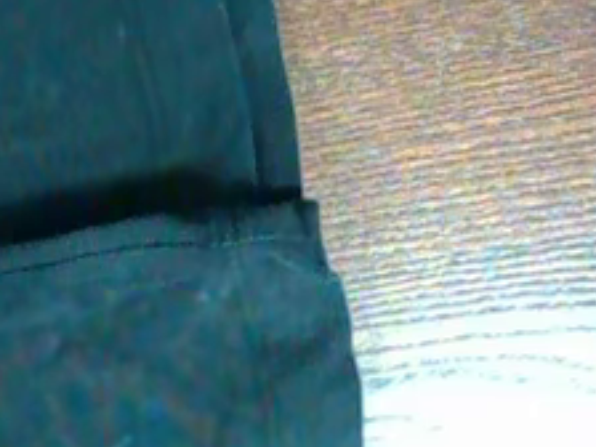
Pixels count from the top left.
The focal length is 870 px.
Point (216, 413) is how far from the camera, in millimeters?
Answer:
221
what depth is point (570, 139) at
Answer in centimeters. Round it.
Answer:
23
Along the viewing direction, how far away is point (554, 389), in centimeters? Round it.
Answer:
24
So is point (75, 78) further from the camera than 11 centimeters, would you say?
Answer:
yes
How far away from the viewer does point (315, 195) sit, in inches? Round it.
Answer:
9
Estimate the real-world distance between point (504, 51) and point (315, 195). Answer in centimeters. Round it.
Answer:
6
